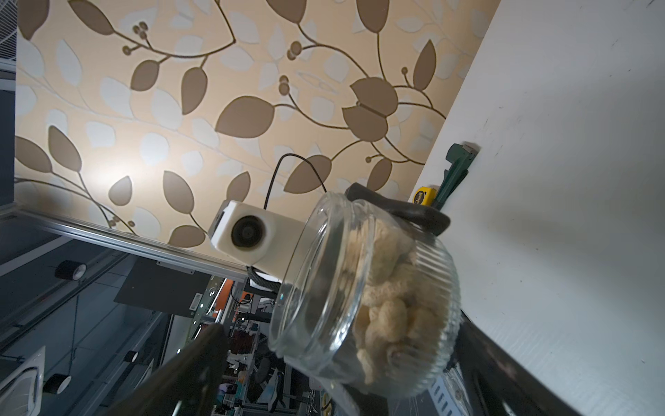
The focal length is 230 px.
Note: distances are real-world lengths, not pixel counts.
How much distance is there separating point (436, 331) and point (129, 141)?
0.795 metres

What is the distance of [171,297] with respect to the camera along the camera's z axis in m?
0.817

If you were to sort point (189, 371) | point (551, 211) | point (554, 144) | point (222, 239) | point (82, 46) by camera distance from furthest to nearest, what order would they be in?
1. point (82, 46)
2. point (554, 144)
3. point (551, 211)
4. point (222, 239)
5. point (189, 371)

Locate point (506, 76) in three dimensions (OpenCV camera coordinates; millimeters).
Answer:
(318, -224, 438)

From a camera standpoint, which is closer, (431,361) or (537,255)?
(431,361)

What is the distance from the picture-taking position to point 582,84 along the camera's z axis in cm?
30.9

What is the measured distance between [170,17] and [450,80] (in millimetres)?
703

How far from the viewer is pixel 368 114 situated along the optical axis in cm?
64.1

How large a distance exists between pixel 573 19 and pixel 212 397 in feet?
1.894

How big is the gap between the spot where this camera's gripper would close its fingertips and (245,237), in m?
0.104

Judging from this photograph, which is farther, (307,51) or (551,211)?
(307,51)

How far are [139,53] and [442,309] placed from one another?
2.539 feet

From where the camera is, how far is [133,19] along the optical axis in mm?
525

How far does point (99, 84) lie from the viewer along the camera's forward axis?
0.557 meters

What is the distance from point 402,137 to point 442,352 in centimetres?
63.9

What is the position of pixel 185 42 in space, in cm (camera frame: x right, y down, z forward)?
(-36.0, -35.4, 54.7)

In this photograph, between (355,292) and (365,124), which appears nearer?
(355,292)

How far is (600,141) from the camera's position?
0.271 m

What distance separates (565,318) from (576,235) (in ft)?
0.285

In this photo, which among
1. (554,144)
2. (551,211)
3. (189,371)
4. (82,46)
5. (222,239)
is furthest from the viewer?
(82,46)

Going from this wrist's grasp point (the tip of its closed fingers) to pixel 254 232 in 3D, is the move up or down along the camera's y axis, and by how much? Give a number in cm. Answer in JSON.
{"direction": "up", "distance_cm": 3.1}

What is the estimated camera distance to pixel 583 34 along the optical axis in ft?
1.072

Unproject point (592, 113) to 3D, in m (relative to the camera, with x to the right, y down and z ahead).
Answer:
(0.315, -0.104, 0.287)

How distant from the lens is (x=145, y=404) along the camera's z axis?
0.062m

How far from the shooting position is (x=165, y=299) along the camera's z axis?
0.808m

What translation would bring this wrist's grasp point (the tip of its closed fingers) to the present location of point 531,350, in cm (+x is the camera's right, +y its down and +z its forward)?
(22.7, 11.1, 17.9)

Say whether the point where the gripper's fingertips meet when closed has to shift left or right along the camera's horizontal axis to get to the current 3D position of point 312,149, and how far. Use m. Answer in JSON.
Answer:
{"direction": "left", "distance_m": 0.073}
